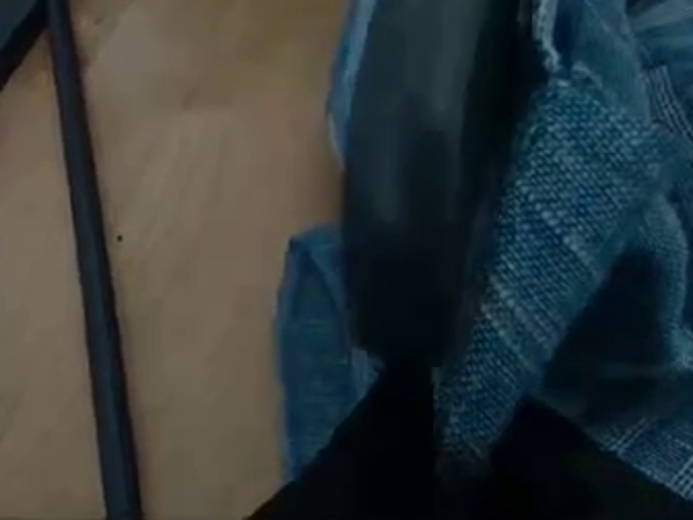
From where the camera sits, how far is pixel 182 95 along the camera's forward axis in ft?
0.90

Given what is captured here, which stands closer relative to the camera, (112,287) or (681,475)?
(681,475)

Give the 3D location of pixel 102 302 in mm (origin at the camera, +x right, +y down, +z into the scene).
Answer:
(-79, 14, 218)

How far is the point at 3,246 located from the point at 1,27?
0.341ft

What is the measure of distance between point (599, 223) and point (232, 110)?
209 mm

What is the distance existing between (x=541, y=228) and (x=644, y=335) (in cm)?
5.1

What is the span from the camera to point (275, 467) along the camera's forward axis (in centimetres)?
19.5

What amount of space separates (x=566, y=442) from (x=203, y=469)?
0.15 m

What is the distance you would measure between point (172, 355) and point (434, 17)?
0.16 meters

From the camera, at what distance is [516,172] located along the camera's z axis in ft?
0.26

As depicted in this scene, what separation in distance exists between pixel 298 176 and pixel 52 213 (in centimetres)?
8.9

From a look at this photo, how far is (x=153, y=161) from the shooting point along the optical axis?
10.07 inches

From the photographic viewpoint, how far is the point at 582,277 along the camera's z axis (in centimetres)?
8.3

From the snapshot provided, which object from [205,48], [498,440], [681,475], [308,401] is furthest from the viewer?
[205,48]

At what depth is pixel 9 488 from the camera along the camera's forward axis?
0.633ft

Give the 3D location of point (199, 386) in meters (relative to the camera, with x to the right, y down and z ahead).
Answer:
(-0.046, 0.039, 0.209)

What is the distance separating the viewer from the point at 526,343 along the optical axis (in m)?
0.08

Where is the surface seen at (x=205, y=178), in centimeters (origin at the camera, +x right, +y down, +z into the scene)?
(-5.2, -3.0, 25.2)

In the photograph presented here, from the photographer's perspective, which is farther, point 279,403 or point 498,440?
point 279,403

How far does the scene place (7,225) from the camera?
24.0cm

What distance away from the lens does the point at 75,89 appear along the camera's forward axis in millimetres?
270

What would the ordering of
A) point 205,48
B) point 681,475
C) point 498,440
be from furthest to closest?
point 205,48
point 681,475
point 498,440
